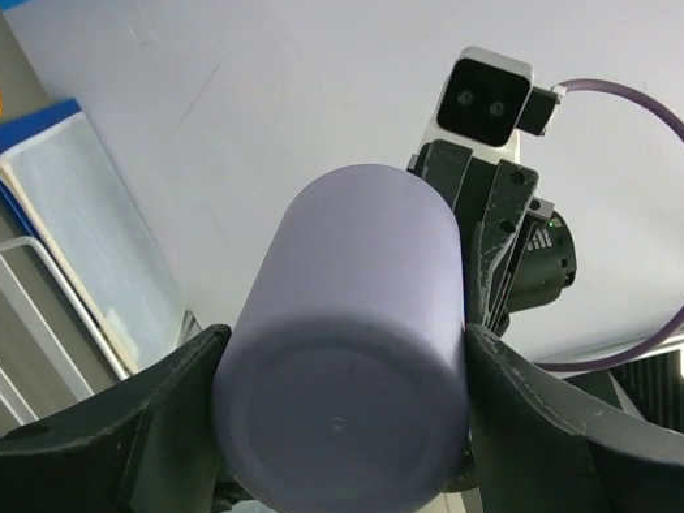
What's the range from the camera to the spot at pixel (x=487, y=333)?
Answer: approximately 13.2cm
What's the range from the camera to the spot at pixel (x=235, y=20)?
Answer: approximately 64.0cm
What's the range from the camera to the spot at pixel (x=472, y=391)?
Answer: approximately 12.4cm
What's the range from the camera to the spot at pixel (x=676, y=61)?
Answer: approximately 66.9cm
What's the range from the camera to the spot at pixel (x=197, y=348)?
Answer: approximately 12.1cm
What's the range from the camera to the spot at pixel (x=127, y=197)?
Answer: approximately 72.8cm
